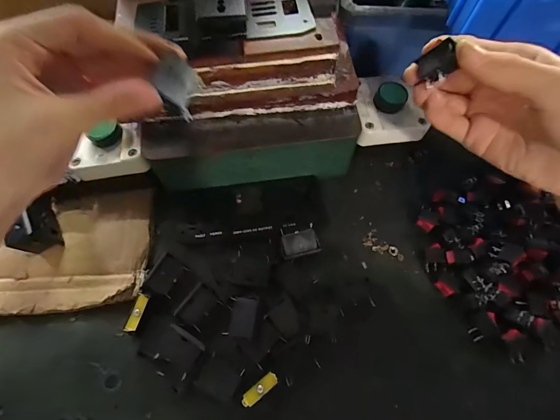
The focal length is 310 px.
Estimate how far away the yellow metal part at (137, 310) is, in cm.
26.0
